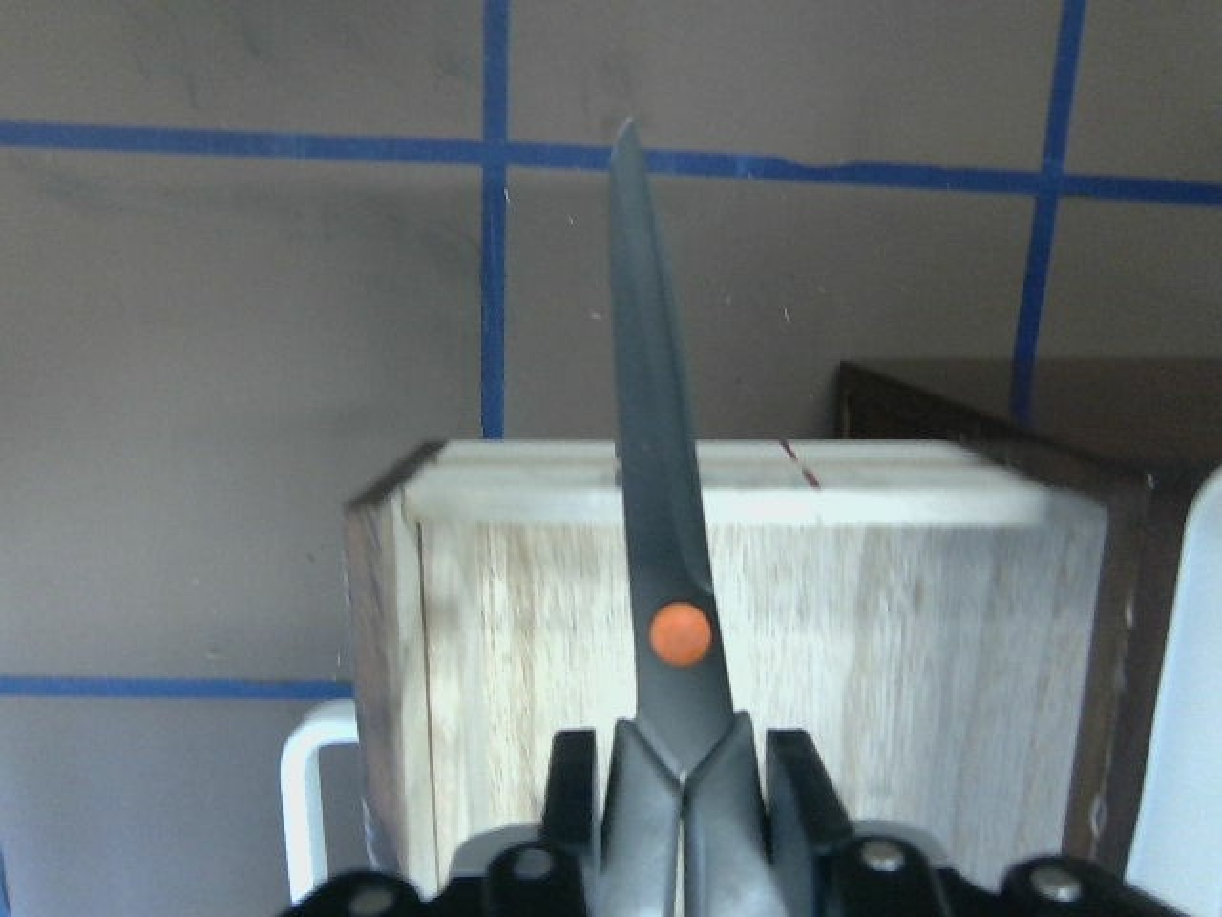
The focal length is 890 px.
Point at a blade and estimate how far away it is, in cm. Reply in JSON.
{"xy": [684, 711], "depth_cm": 14.5}
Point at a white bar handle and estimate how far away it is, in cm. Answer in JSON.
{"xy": [329, 725], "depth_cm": 26.1}
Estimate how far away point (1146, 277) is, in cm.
39.8
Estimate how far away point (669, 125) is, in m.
0.37
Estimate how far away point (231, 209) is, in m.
0.36
